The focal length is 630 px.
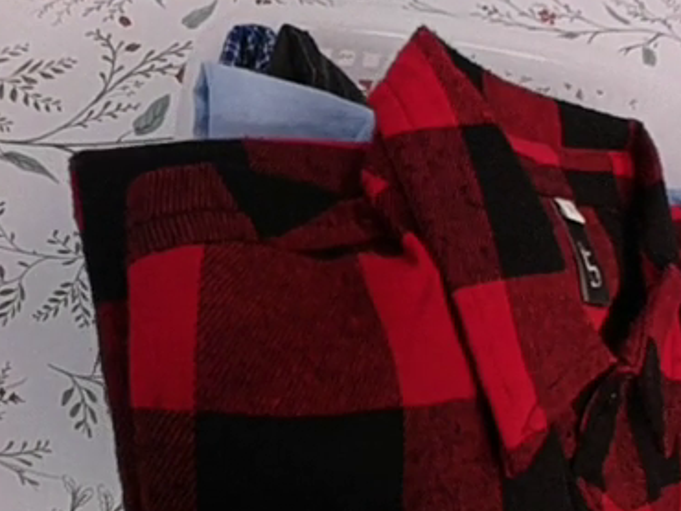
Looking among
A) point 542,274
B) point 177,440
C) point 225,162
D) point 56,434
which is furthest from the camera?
point 56,434

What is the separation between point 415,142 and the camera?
0.476 ft

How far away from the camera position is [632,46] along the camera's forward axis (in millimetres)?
439

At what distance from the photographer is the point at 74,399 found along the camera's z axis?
0.873 feet

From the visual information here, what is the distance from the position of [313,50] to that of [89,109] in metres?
0.174

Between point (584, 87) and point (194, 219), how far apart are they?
229 millimetres

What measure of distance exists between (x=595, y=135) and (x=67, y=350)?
249 mm

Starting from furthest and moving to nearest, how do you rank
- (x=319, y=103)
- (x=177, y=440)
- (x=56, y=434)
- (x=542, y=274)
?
1. (x=56, y=434)
2. (x=319, y=103)
3. (x=542, y=274)
4. (x=177, y=440)

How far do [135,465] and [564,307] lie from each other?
0.371 feet

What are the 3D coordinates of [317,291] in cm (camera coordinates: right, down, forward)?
(-0.4, 0.7, 11.6)

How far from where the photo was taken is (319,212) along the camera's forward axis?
135 millimetres

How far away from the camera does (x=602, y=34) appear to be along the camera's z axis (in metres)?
0.436

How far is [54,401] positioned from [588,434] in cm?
22.7

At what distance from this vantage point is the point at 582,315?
0.161 m

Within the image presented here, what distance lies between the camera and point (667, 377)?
206 millimetres

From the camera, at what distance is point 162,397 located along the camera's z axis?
9.3 centimetres

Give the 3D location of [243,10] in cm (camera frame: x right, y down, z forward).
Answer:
(-5.9, -15.6, 37.5)

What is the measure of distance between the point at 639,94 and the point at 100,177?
259 mm

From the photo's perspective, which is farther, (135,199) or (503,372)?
(503,372)

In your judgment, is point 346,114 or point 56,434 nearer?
point 346,114

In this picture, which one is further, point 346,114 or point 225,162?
point 346,114

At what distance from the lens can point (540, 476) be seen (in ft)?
0.461

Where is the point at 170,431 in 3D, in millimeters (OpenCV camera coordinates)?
(-26, 27, 92)
